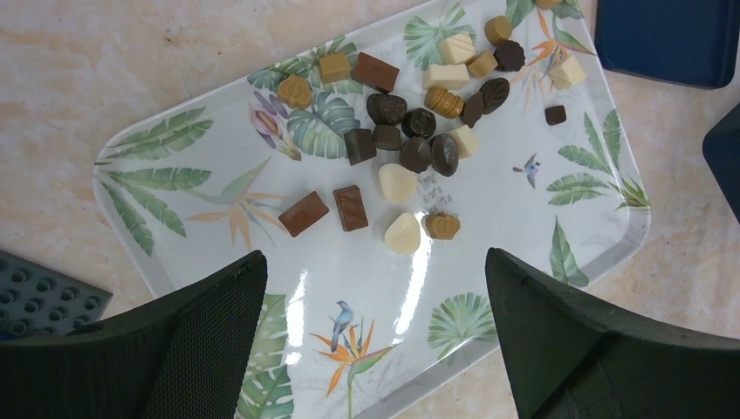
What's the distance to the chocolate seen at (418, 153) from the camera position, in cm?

31.0

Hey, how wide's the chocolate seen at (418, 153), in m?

0.026

